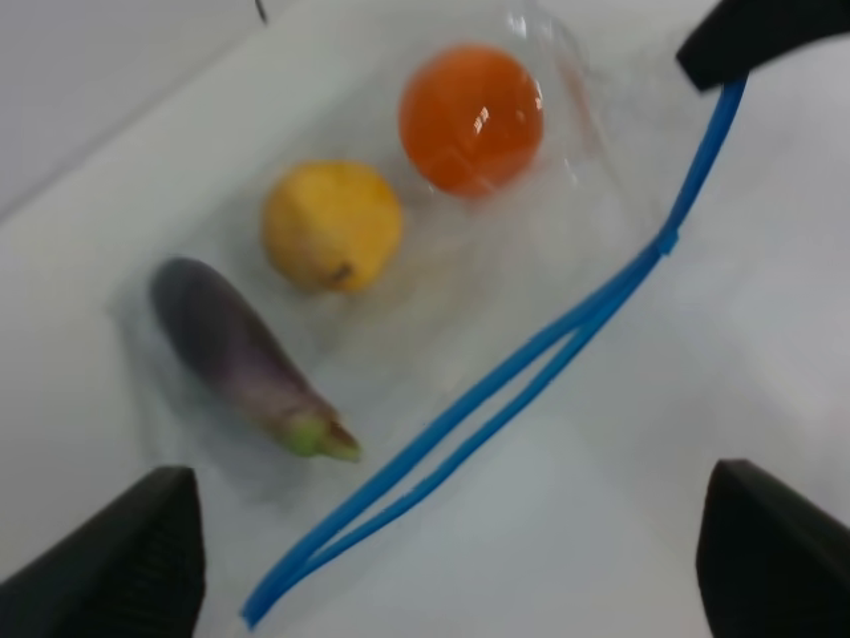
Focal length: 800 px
Operator: From the camera's view, to which side is the gripper displaced from the pear, right or left?
Robot: right
Operator: Would the eggplant get closer to the centre if the camera's view shifted left?
Robot: yes
Operator: If detections are sorted by top-left-origin y in ascending order, which comes first, the eggplant or the pear?
Robot: the pear
